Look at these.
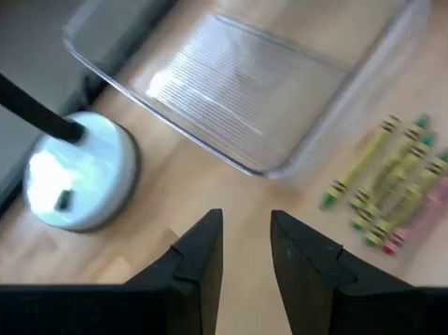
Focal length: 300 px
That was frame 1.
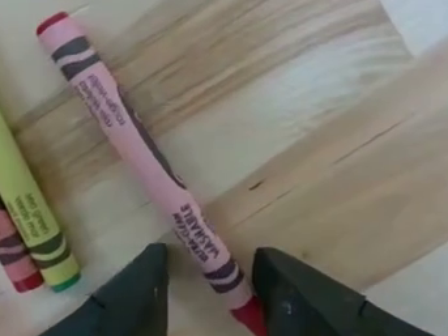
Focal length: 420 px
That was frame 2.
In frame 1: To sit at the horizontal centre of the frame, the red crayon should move left.
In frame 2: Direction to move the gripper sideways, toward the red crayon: left.
